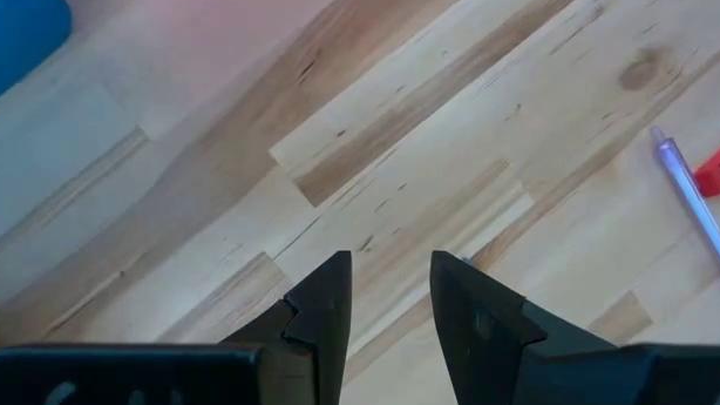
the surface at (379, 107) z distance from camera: 23.1 cm.
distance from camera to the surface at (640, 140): 25.2 cm.
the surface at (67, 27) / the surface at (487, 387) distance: 26.2 cm.
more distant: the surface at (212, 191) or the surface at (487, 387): The surface at (212, 191).
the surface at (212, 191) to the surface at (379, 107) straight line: 11.1 cm.
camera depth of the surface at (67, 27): 20.6 cm.
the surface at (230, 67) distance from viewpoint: 21.9 cm.
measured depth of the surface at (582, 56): 24.2 cm.
